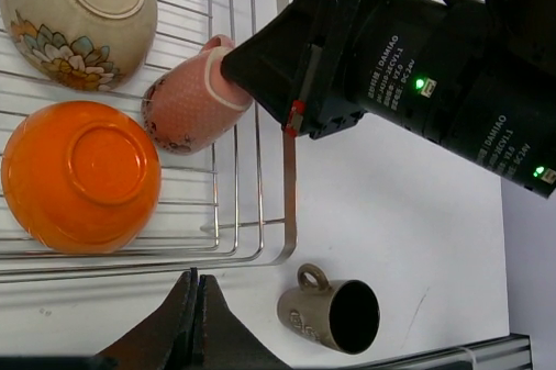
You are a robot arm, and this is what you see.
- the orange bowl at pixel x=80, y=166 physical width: 10.8cm
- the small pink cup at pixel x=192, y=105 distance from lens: 30.5cm
